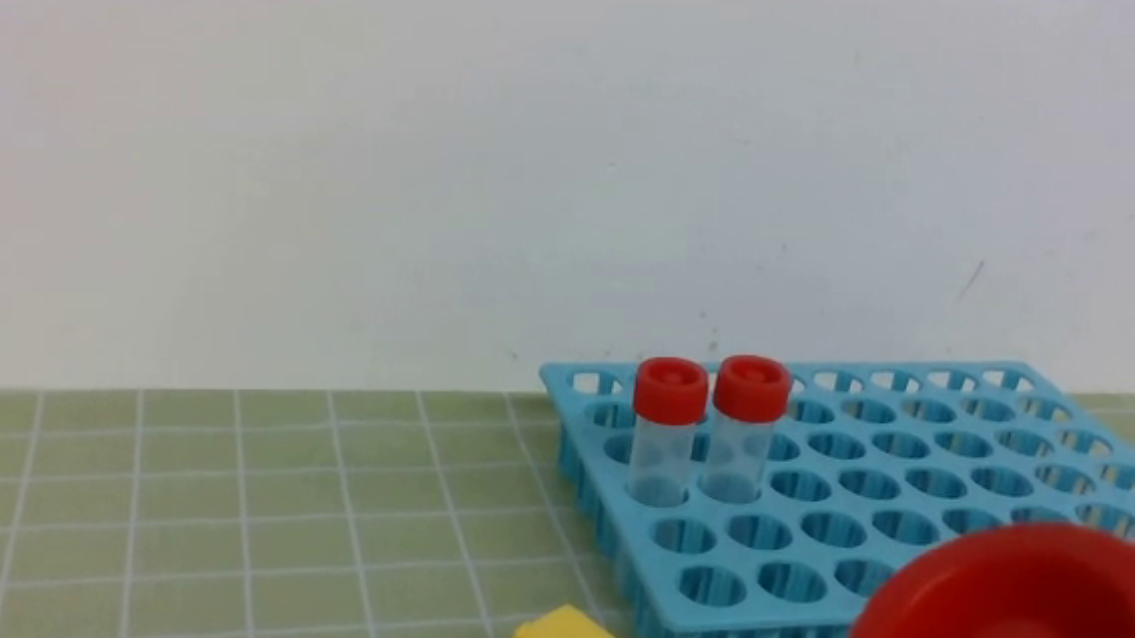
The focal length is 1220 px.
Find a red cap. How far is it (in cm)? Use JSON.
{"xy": [668, 396], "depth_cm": 49.2}
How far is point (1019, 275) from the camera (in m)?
0.724
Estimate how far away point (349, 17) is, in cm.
58.1
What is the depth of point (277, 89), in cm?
59.4
